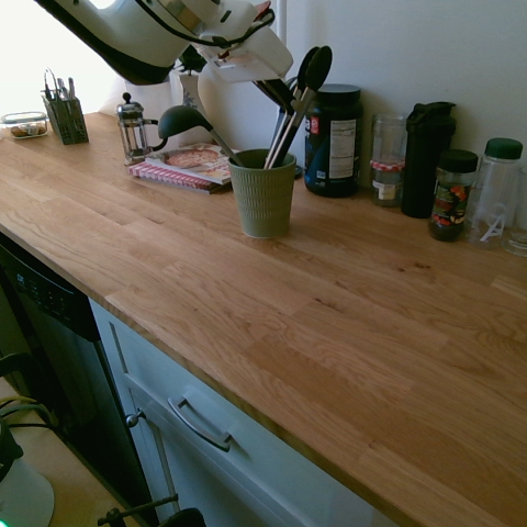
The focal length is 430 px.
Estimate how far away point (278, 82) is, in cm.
73.5
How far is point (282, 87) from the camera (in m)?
0.74
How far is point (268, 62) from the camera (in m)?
0.63
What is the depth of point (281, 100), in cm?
75.3
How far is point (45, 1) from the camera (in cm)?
44.3
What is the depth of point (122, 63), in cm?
54.1
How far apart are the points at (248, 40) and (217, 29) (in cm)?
4.8
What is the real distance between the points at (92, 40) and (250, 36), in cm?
21.4
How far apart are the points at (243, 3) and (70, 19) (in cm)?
24.5
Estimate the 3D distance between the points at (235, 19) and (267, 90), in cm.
15.0
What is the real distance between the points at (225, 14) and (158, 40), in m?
0.13
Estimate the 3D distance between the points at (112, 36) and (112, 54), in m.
0.02
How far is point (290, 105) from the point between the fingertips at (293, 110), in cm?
1.8
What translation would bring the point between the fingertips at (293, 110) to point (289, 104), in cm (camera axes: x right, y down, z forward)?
-0.7, -0.3, -2.0
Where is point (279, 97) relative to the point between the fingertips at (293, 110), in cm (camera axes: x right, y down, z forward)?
-2.4, -0.9, -4.0
